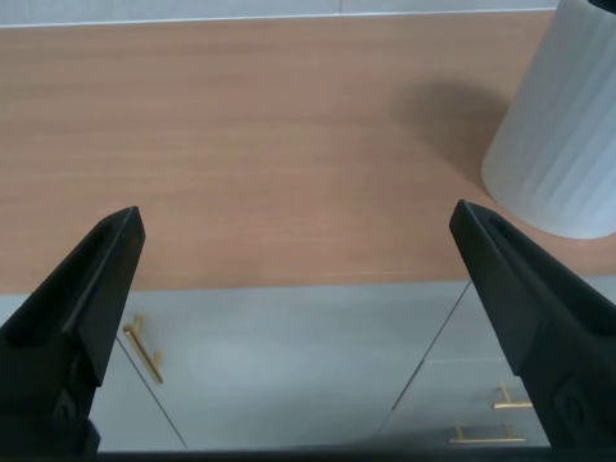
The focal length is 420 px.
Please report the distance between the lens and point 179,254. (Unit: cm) Roughly 39.8 centimetres.
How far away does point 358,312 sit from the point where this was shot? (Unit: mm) Approximately 463 millimetres.
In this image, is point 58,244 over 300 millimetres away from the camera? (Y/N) Y.
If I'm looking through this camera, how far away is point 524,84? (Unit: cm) Point 524,84 sits about 42.4 centimetres away.
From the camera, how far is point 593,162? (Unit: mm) 385 millimetres from the camera.
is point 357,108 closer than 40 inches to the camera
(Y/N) Y.
